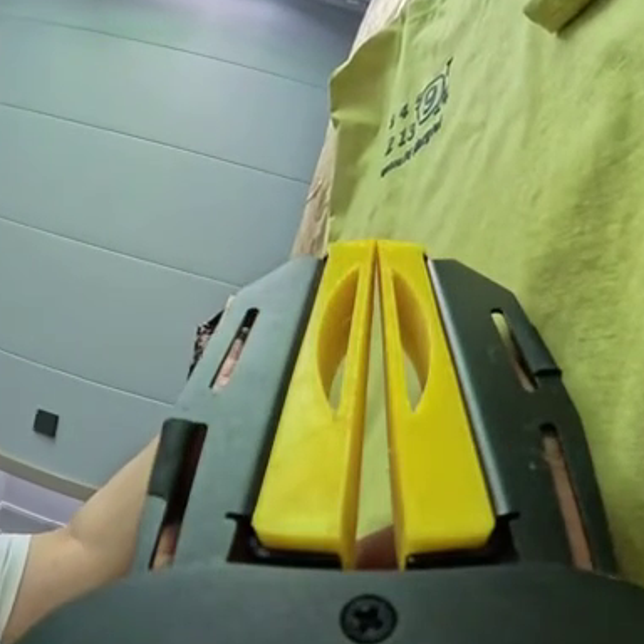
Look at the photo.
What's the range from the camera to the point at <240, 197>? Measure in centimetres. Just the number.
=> 224.8
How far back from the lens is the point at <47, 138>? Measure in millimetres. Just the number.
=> 2079
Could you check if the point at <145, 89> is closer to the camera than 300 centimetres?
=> Yes
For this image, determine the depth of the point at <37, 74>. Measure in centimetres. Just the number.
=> 208.3
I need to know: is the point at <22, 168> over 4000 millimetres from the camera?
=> No
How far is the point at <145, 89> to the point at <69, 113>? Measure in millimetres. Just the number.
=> 417
